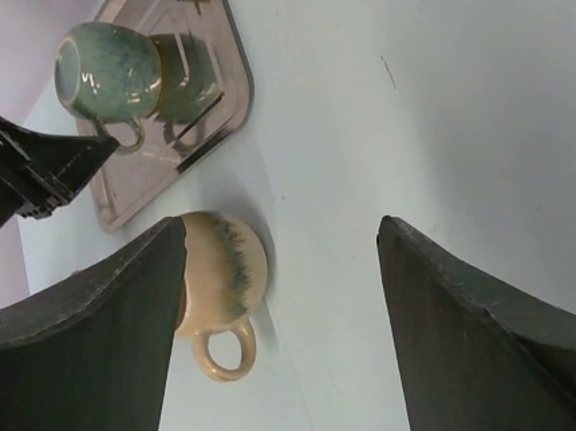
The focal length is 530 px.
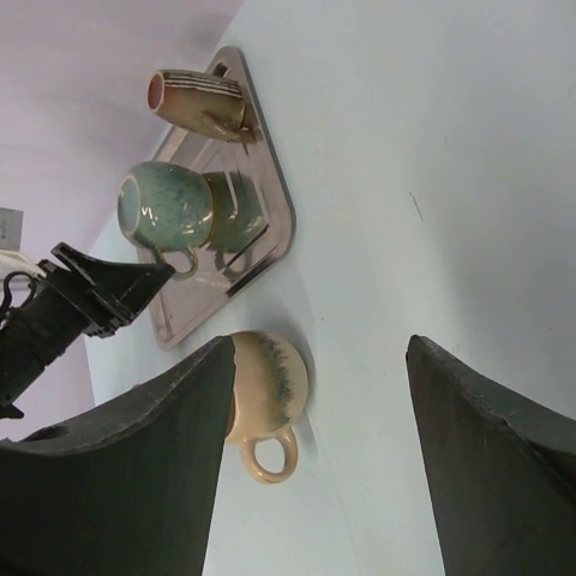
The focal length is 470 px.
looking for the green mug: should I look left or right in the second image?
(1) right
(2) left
2
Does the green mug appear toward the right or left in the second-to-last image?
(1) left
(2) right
1
